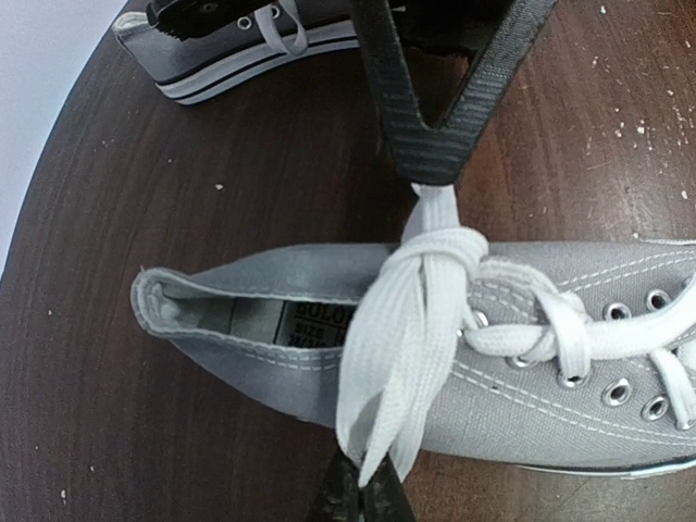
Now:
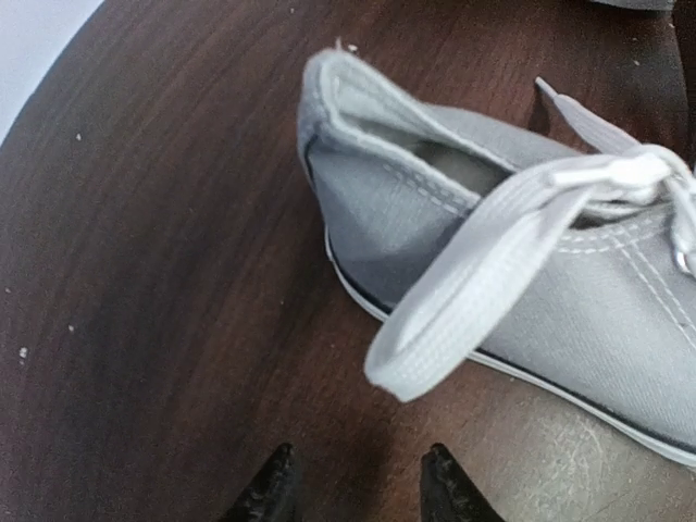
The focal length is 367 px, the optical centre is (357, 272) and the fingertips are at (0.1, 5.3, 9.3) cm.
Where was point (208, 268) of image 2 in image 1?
[168, 405]
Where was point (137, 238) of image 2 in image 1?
[115, 392]
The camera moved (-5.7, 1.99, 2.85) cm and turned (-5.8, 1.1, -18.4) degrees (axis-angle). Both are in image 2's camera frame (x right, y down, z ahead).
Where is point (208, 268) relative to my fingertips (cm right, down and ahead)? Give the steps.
Same point in image 1: (168, 405)
Lens distortion: too large to triangulate
Estimated depth ≈ 14.3 cm
Right of the camera ≈ -6.2 cm
Down from the camera ≈ -0.2 cm
From the fingertips = (right, down, depth) - fingertips = (-6.2, -0.2, 14.3) - (0.1, 5.3, 9.3) = (-6.3, -5.5, 5.0) cm
Is that point where the fingertips would close? no
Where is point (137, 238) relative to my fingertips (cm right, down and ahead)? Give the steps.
Same point in image 1: (115, 392)
Lens distortion: too large to triangulate
Estimated depth ≈ 15.2 cm
Right of the camera ≈ -10.4 cm
Down from the camera ≈ -1.6 cm
From the fingertips = (right, down, depth) - fingertips = (-10.4, -1.6, 15.2) - (0.1, 5.3, 9.3) = (-10.5, -6.9, 5.9) cm
Is that point where the fingertips would close? no
